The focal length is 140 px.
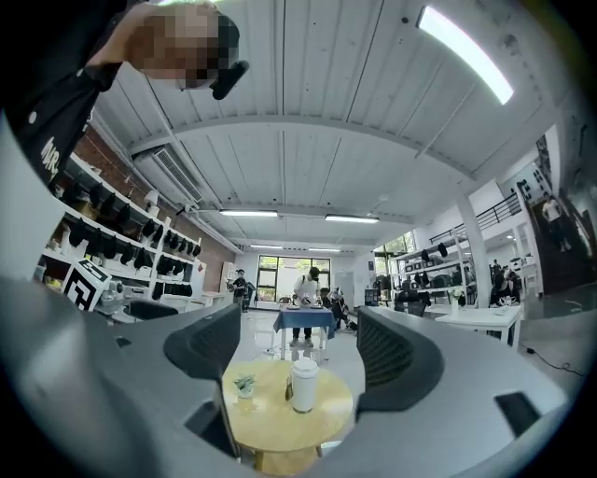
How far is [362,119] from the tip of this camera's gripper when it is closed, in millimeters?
2017

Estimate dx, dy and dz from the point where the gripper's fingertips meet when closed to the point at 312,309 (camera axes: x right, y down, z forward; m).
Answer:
(0.285, 1.219, 2.180)

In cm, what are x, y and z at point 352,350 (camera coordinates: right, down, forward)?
(101.1, 209.6, 208.0)

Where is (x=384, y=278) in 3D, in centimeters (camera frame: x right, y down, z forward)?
(395.1, 191.2, 563.3)

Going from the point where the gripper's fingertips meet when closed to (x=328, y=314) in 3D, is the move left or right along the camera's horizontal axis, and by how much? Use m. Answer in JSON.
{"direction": "right", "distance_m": 0.513}

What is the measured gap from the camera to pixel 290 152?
1.871 meters

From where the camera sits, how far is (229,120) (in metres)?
1.277

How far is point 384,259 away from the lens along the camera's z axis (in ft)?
19.151

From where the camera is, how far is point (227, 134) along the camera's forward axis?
5.083 feet

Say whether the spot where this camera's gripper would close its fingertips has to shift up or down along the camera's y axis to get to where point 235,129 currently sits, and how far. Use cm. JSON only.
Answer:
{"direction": "up", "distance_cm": 127.8}

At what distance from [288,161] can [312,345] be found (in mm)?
3335

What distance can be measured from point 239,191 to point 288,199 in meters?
1.057

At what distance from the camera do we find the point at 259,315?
474.6 centimetres

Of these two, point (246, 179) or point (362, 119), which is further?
point (246, 179)

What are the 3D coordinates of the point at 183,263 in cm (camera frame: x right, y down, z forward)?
(-222.8, 54.1, 231.5)

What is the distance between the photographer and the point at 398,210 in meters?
3.068

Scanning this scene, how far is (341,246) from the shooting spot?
516.2 centimetres

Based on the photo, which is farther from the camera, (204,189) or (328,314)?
(204,189)

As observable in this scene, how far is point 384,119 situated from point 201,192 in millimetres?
3515

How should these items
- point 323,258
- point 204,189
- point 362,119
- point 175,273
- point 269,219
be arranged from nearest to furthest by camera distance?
1. point 362,119
2. point 175,273
3. point 204,189
4. point 269,219
5. point 323,258

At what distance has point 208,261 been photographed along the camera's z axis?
4.193m

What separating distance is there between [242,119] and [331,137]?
1.122 m

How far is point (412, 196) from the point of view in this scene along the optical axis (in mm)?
2504

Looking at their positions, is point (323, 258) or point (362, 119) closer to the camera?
point (362, 119)

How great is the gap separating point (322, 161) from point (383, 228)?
3.261 metres

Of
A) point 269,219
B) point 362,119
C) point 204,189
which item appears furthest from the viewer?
point 269,219

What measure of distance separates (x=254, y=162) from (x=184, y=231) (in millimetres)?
2559
